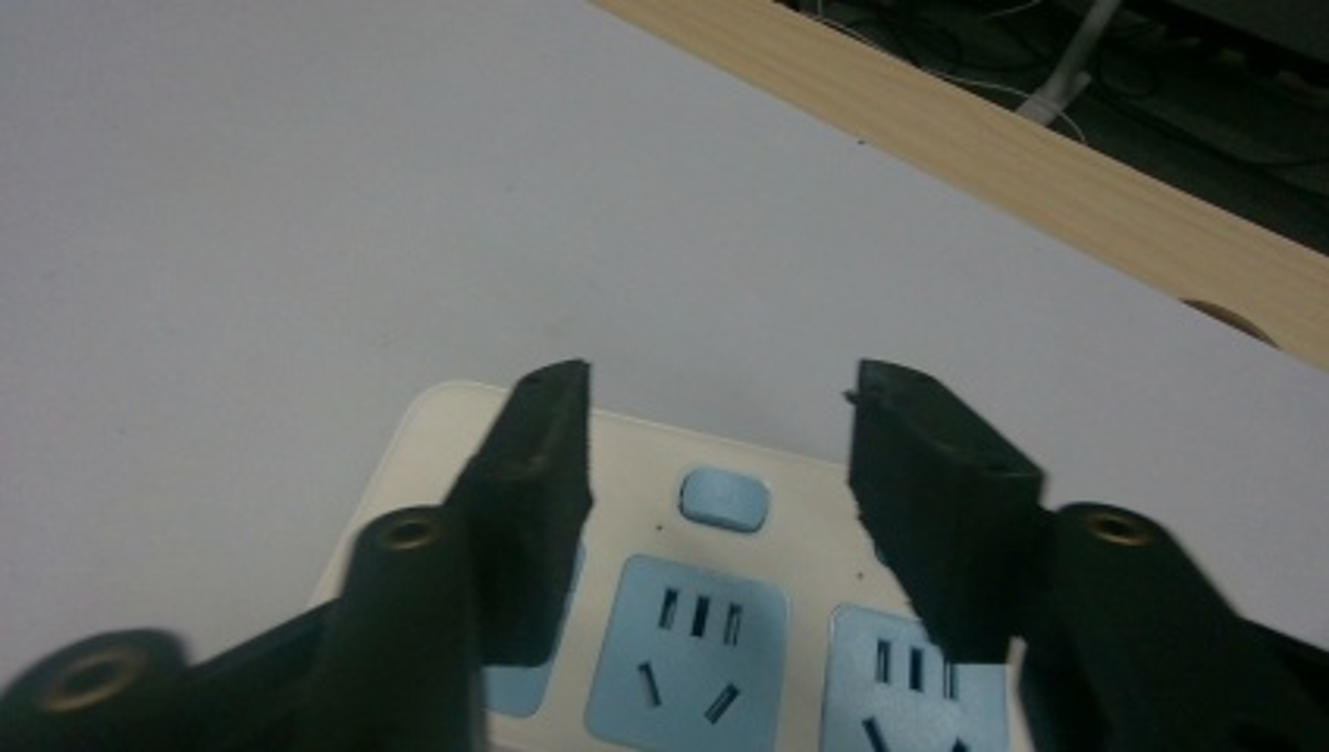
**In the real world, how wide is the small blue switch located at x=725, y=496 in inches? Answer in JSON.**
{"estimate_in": 0.4}

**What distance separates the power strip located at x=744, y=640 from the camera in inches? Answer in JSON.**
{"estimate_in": 5.2}

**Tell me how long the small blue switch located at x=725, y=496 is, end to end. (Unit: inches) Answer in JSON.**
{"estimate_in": 0.7}

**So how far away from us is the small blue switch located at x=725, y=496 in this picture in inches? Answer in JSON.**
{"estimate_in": 5.8}

